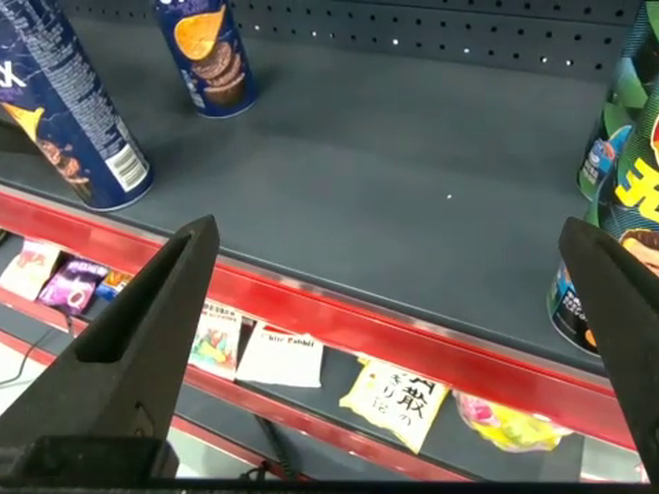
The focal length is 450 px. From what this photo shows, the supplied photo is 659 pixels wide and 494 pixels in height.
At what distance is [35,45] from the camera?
0.288m

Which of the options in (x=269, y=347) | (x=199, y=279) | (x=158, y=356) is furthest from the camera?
(x=269, y=347)

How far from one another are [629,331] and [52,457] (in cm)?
10.2

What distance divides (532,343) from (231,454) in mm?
997

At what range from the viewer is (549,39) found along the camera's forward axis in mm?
405

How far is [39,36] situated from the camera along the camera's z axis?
287 millimetres

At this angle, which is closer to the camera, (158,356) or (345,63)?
(158,356)

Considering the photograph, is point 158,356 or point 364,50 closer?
point 158,356

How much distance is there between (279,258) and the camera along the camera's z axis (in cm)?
33.3

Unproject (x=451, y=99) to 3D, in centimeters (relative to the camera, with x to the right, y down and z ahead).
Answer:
(11.4, -13.9, 42.4)

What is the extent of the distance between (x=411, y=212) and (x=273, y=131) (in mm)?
167

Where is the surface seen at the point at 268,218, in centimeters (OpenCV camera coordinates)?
(-4.8, -2.2, 36.0)

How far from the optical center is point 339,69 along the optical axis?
47.9 cm

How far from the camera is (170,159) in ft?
1.405

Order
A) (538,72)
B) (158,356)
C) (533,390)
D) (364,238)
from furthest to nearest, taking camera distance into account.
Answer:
(538,72) > (364,238) > (533,390) > (158,356)

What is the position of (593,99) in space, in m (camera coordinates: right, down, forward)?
(0.237, -0.132, 0.396)

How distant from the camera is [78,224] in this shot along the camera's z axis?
0.398 m

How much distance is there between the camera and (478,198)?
13.42 inches

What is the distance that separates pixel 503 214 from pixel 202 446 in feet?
3.385

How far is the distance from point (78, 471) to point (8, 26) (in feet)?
1.004

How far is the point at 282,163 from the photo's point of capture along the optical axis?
15.70 inches

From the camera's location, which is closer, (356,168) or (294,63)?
(356,168)

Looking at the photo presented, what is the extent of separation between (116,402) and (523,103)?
1.384 ft
